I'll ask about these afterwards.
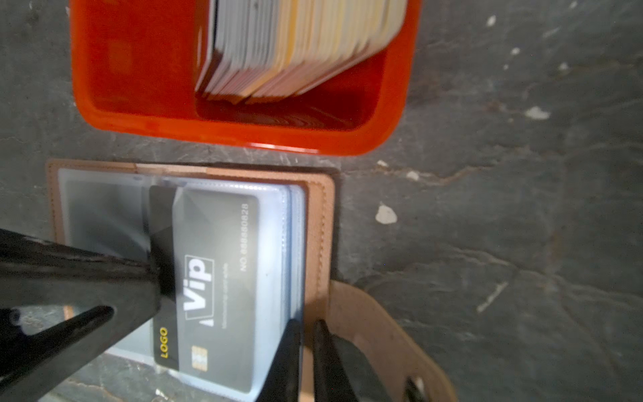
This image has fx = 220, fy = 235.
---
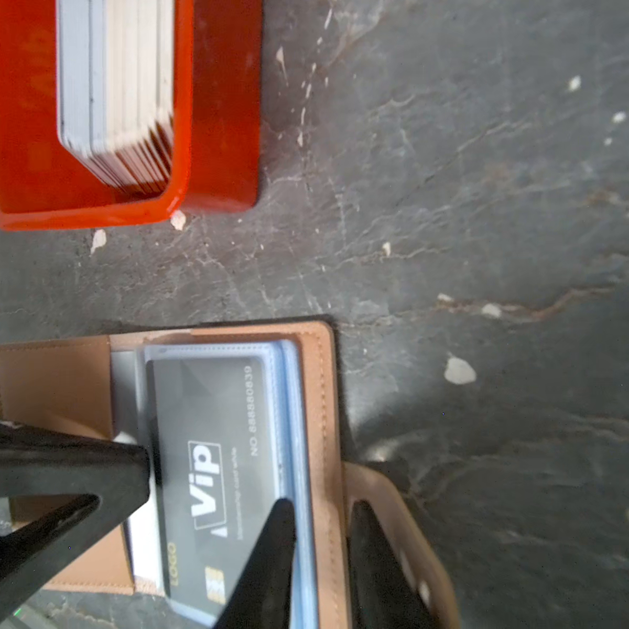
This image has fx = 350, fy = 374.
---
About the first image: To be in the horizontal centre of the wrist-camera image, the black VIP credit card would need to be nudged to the right.
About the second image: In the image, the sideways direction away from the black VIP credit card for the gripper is right.
